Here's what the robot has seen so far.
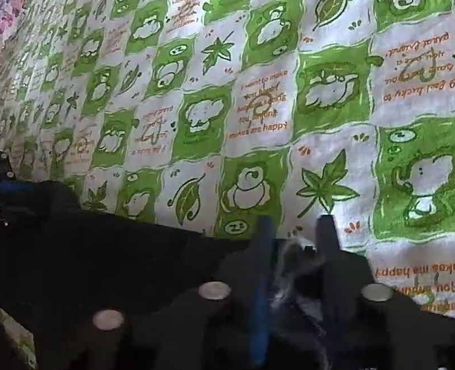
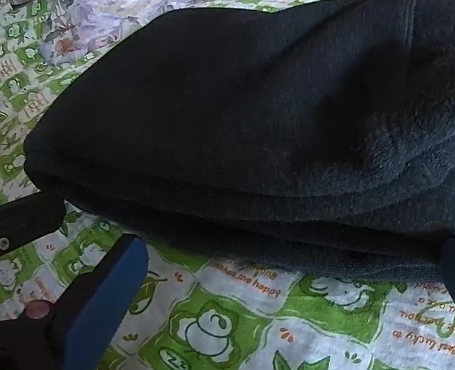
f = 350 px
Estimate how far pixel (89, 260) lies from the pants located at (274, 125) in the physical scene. From the pants located at (274, 125) to pixel (89, 260) it is 120 mm.
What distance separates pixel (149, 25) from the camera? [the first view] The camera sees pixel (149, 25) at a depth of 258 mm.
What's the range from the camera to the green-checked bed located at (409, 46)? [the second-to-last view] The depth of the green-checked bed located at (409, 46) is 125 mm.
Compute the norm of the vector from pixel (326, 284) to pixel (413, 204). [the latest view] Taking depth into account, pixel (326, 284) and pixel (413, 204) are 51 mm apart.
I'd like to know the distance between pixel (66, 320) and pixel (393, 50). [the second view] The segment joining pixel (66, 320) and pixel (393, 50) has a length of 148 mm.
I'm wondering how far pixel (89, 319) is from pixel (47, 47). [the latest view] A string stretched from pixel (47, 47) to pixel (89, 319) would measure 477 mm.
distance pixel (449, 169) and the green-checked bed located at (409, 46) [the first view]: The Euclidean distance from pixel (449, 169) to the green-checked bed located at (409, 46) measures 59 mm.
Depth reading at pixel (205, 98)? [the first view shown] The distance from the camera to pixel (205, 98) comes out to 202 mm.
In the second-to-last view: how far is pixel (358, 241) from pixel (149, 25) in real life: Going straight from pixel (149, 25) to pixel (358, 241) covers 232 mm.
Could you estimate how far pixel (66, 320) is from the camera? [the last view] The distance between the lens and pixel (66, 320) is 73 mm.
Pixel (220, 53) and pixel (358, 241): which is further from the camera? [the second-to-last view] Depth comparison of pixel (220, 53) and pixel (358, 241): the farther is pixel (220, 53).
